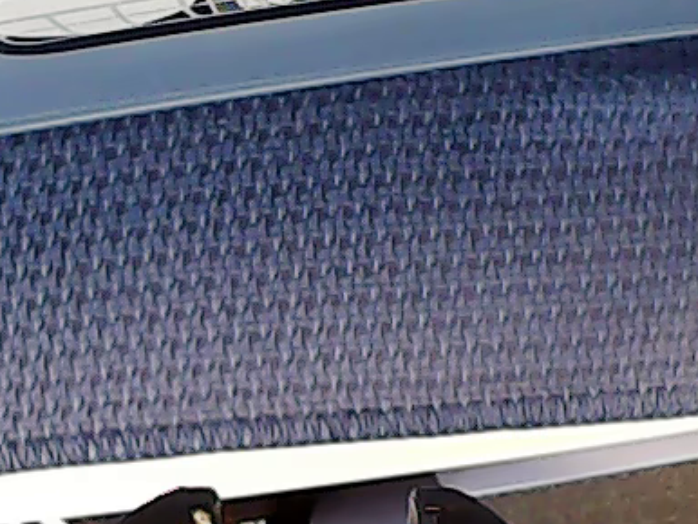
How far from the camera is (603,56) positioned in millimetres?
308

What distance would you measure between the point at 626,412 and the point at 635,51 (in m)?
0.096

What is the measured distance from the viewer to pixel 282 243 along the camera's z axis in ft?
1.016

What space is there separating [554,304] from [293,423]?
7.5 centimetres

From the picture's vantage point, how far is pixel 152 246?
12.16 inches

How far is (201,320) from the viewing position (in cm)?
31.0

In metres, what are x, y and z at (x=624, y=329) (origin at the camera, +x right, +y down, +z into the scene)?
(0.073, 0.018, 0.313)

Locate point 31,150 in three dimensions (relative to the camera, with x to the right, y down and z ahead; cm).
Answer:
(-8.3, -2.9, 30.7)

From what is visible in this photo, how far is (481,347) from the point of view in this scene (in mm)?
313

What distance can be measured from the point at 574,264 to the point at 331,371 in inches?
2.73

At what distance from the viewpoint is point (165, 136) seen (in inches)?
12.11

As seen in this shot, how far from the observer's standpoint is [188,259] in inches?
12.18

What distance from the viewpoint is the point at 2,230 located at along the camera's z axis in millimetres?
308

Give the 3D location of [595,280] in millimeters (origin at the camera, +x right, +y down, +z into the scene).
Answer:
(65, 5, 312)

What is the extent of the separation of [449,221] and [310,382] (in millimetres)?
56

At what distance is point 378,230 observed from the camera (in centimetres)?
31.0

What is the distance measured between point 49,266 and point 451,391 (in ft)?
0.363
